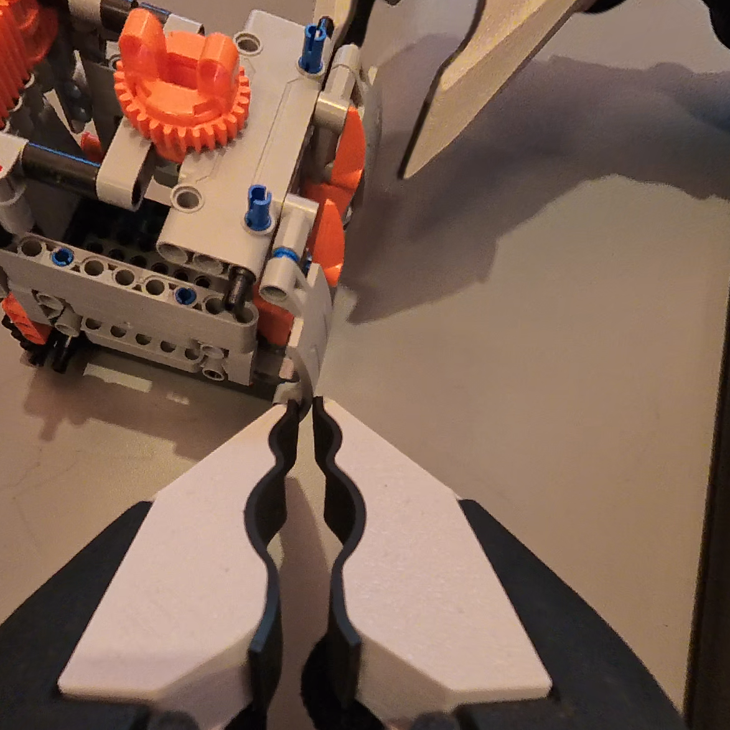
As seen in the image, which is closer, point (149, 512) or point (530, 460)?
point (149, 512)

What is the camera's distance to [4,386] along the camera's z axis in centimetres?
17.5

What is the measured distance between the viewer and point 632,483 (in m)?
0.231

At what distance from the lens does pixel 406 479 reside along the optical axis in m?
0.099

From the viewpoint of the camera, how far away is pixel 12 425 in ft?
0.557

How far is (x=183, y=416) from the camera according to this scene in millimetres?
189

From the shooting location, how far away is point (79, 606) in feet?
0.210

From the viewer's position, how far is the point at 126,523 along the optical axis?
0.266ft

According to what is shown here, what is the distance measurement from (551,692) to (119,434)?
16.8 cm

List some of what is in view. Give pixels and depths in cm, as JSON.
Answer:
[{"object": "orange gear", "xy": [180, 98], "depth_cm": 11.6}]

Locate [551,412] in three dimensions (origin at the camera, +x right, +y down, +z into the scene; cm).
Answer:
(8.1, 2.6, 23.6)

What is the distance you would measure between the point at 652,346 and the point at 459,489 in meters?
0.129

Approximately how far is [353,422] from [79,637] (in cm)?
7.4

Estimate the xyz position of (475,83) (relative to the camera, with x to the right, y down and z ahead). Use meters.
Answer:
(0.029, -0.075, 0.163)

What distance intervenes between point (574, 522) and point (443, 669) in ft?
0.577

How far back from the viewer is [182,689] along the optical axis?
5.4 cm
